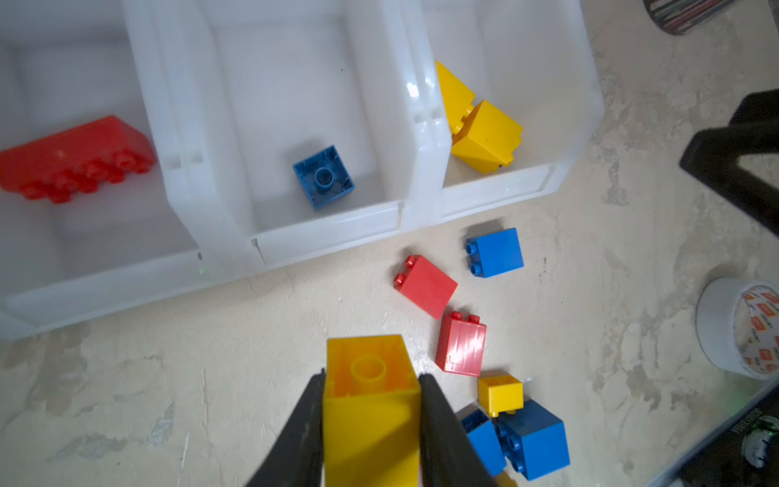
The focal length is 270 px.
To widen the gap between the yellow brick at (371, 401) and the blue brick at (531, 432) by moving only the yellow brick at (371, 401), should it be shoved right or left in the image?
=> left
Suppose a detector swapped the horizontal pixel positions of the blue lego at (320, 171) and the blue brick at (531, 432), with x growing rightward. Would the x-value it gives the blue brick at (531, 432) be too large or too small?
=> too small
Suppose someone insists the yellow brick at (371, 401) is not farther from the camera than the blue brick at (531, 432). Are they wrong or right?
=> right
